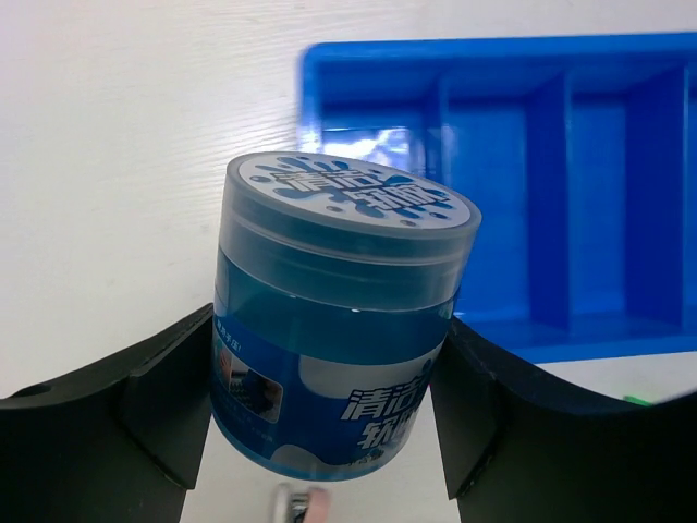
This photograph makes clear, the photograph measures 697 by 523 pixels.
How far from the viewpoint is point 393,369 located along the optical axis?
3.75 inches

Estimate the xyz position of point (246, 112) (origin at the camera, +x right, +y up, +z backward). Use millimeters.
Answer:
(-72, 118, -328)

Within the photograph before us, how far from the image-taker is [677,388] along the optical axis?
0.36m

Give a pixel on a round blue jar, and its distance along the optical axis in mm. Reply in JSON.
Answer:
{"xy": [339, 316], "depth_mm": 86}

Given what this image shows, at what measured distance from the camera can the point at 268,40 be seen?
0.33 meters

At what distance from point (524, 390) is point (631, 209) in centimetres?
33.9

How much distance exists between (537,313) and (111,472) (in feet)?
1.07

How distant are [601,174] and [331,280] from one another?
1.126 ft

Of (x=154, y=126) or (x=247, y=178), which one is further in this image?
(x=154, y=126)

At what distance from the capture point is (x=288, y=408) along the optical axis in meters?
0.10

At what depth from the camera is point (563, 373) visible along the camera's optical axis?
358 mm

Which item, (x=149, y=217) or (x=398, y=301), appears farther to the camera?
(x=149, y=217)

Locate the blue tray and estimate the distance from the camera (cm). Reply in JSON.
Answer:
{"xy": [479, 49], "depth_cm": 25.1}

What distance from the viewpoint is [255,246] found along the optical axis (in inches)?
3.39

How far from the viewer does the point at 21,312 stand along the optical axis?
331 mm

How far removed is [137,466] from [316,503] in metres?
0.31

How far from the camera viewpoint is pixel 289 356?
9.1 cm

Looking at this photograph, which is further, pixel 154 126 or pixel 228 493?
pixel 228 493

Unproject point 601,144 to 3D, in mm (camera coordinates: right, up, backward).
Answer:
(210, 97, -340)
